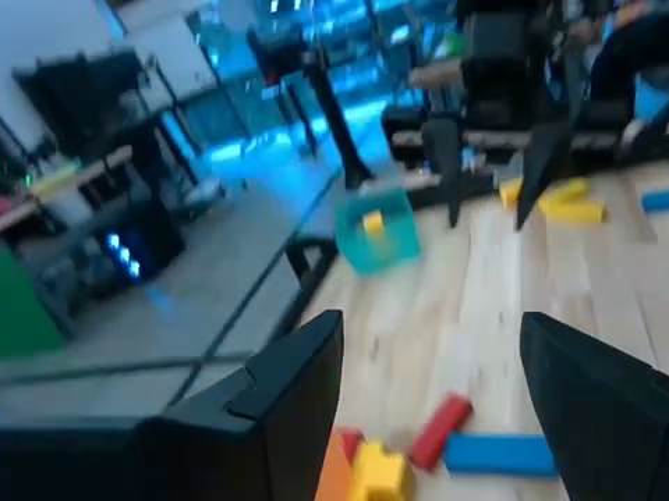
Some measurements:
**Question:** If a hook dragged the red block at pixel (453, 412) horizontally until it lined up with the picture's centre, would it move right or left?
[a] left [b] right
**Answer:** [a] left

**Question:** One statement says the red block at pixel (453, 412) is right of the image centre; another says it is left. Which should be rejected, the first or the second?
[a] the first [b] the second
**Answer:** [b] the second

